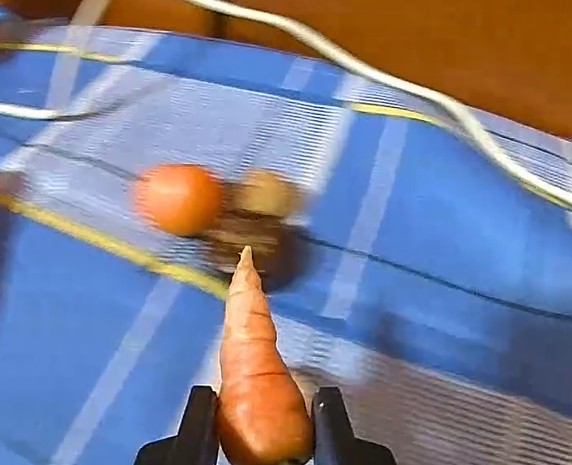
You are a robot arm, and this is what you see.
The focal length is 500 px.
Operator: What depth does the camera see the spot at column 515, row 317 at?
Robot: Roughly 8.9 inches
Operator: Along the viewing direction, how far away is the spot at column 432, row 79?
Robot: Roughly 14.4 inches
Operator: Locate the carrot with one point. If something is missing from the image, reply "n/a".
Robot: column 263, row 392
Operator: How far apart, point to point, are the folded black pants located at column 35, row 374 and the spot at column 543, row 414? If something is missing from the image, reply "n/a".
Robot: n/a
